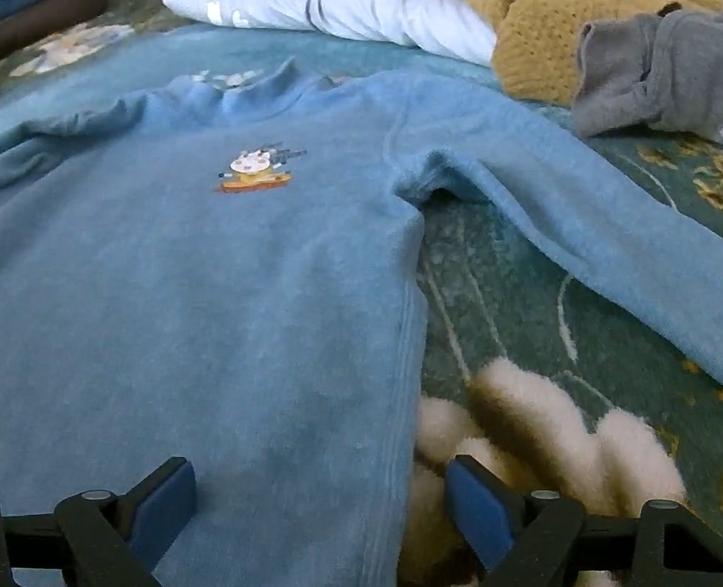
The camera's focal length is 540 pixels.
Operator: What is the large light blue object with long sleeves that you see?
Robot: a sweater
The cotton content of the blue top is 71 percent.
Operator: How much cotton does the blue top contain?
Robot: 71 percent
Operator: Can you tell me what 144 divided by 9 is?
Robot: 16
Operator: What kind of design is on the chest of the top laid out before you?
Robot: a small cartoon character
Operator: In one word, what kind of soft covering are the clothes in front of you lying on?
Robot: blanket
Operator: The mustard knit at (538, 19) and the bed cover at (607, 347): distance in m?
Robot: 0.287 metres
Operator: Checking: how far is the blue sweater at (199, 300) from my camera right now in m?
Robot: 0.215 metres
